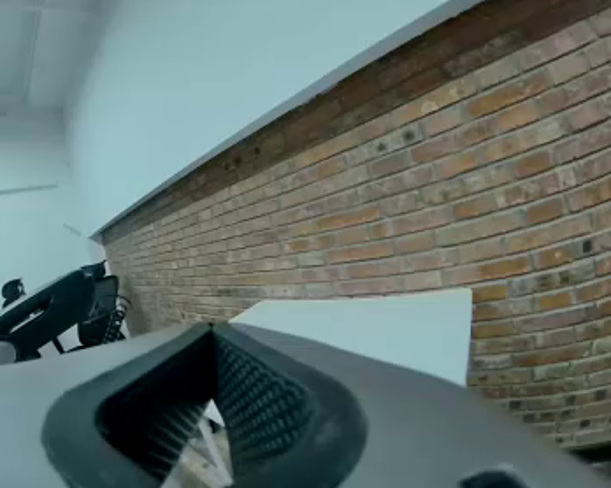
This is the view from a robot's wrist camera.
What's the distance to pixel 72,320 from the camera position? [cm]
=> 23.0 centimeters
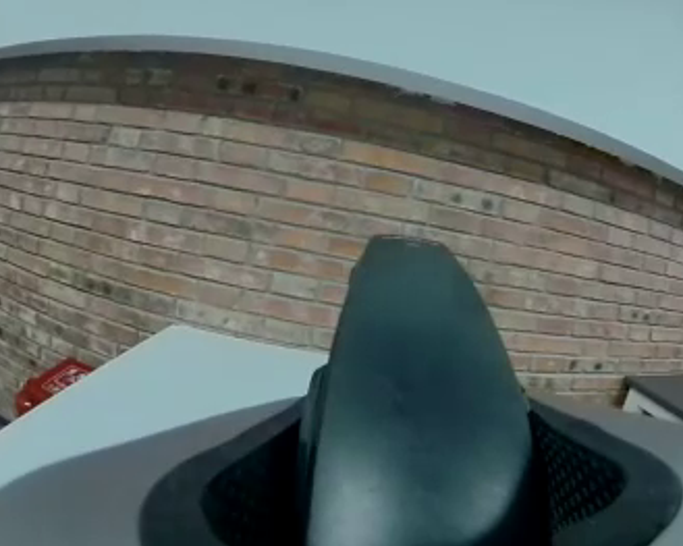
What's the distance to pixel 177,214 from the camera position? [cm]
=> 74.4 centimeters
